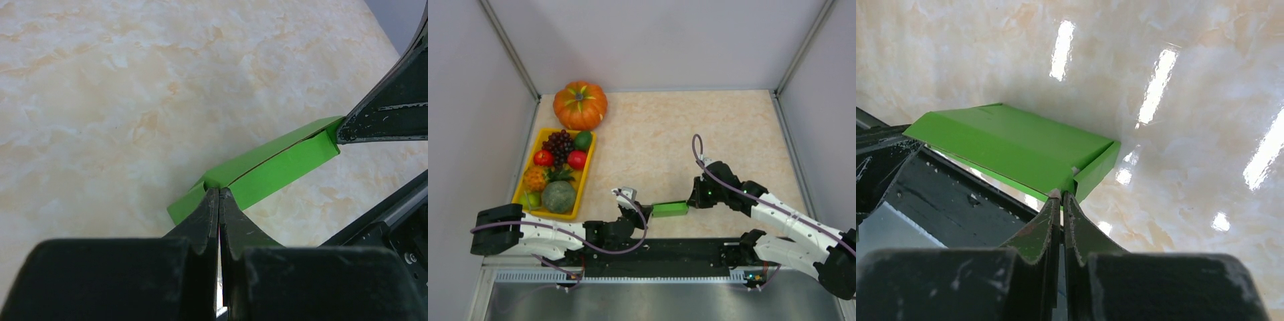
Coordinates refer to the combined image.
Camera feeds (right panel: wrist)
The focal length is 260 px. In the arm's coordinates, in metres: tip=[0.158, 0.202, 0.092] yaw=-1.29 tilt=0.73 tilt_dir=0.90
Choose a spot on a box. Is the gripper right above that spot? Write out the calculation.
Box: at (1010, 147)
Spot straight below the gripper: (1084, 181)
Error right in the picture ≈ -0.040 m
Error up in the picture ≈ 0.024 m
Picture right, in the arm's axes = (cos(yaw), sin(yaw)) = (cos(-1.29), sin(-1.29)) = (0.277, -0.961)
Picture up, in the arm's axes = (-sin(yaw), cos(yaw)) = (0.961, 0.277)
Move = error right × picture right + error up × picture up = -0.040 × (0.277, -0.961) + 0.024 × (0.961, 0.277) = (0.012, 0.045) m
New position = tip + move = (0.158, 0.202) + (0.012, 0.045) = (0.170, 0.247) m
Length of the move = √(0.012² + 0.045²) = 0.047 m
Lined up (within 0.02 m)? 0.047 ≥ 0.02, so no
